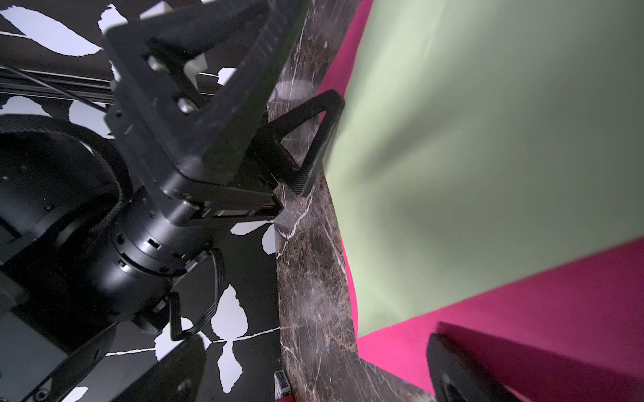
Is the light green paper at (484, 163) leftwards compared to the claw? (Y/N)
N.
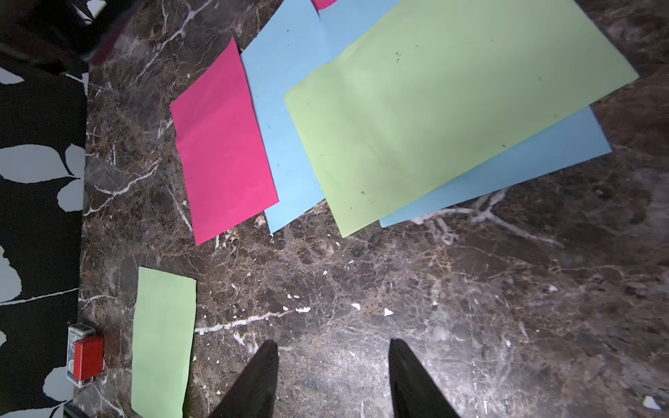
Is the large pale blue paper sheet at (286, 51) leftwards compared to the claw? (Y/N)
Y.
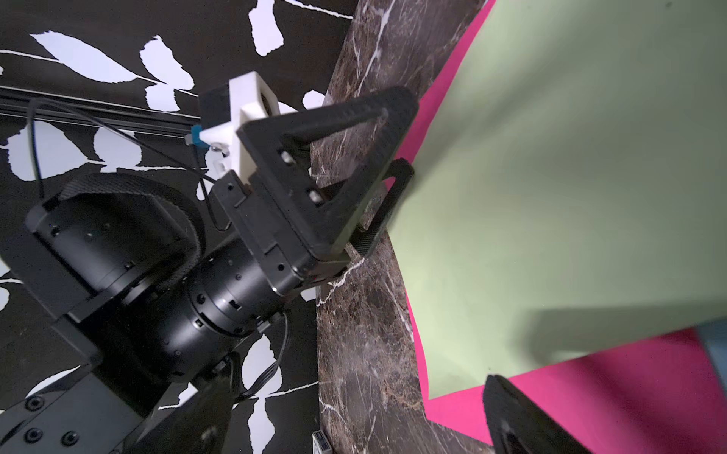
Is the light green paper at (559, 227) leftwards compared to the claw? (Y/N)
N.
